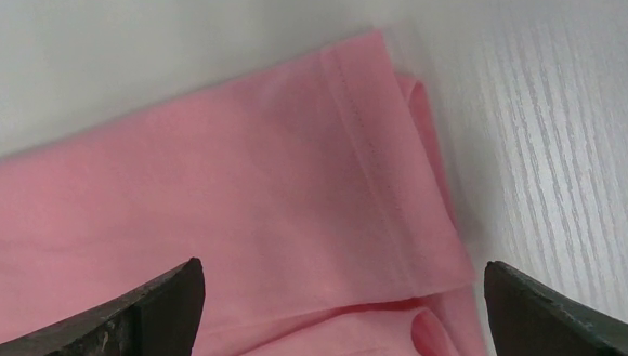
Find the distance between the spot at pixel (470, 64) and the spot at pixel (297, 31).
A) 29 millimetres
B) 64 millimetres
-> B) 64 millimetres
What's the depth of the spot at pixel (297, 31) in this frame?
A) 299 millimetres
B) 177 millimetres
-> B) 177 millimetres
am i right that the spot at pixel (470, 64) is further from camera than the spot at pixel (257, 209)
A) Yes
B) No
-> B) No
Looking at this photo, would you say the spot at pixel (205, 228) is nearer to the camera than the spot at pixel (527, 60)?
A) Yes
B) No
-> B) No
